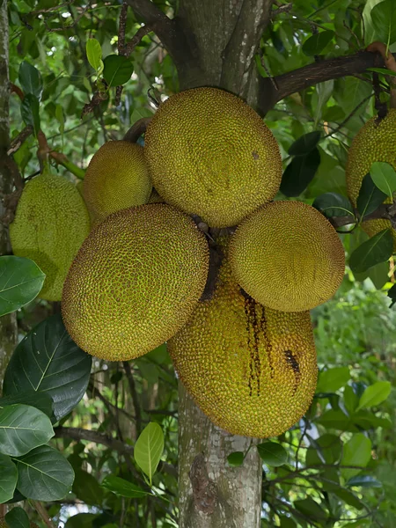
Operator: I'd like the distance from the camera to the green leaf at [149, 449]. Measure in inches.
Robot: approximately 66.7 inches
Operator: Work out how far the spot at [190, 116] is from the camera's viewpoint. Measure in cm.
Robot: approximately 164.3 centimetres
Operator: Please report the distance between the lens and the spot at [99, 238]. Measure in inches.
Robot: approximately 63.0 inches
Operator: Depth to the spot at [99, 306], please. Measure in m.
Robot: approximately 1.531 metres
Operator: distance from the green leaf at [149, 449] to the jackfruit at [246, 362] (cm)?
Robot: approximately 26.8 centimetres
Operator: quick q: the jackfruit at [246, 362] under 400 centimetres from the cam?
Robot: yes
